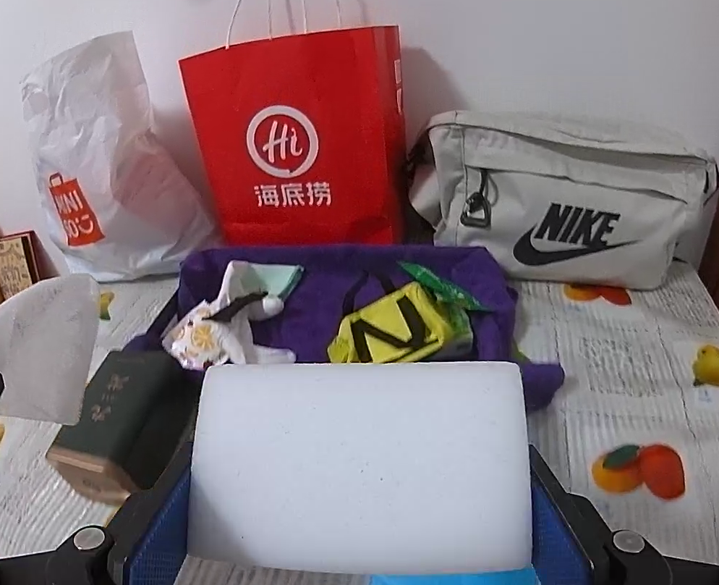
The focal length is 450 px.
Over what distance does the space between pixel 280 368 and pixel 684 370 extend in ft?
1.366

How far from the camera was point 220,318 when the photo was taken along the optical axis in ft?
1.325

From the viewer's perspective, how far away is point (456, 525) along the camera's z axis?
0.274 ft

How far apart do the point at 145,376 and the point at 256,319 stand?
0.145 m

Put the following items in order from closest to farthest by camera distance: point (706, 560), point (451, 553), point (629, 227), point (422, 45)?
1. point (451, 553)
2. point (706, 560)
3. point (629, 227)
4. point (422, 45)

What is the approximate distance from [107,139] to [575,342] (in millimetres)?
547

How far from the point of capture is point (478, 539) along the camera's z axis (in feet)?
0.268

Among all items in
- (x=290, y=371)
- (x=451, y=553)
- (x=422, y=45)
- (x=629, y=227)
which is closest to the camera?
(x=451, y=553)

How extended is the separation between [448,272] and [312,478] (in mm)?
402

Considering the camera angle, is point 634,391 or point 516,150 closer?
point 634,391

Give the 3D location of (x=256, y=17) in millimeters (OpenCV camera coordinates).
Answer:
(-134, -367, 500)

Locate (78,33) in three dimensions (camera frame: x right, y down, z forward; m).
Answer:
(-0.448, -0.431, 0.525)

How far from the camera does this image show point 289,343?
1.395 ft

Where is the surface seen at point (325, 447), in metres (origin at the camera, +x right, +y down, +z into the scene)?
(-0.008, 0.035, 0.096)

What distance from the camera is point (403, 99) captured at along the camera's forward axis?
0.511 m

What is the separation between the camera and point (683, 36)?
39.6 cm

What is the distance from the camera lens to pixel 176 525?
0.273 feet

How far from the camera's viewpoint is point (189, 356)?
1.306ft

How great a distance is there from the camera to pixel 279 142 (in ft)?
1.546

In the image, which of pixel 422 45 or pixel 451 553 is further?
pixel 422 45

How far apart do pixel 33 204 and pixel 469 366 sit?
3.166 feet

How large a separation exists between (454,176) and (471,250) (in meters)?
0.086

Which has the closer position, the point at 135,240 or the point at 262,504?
the point at 262,504
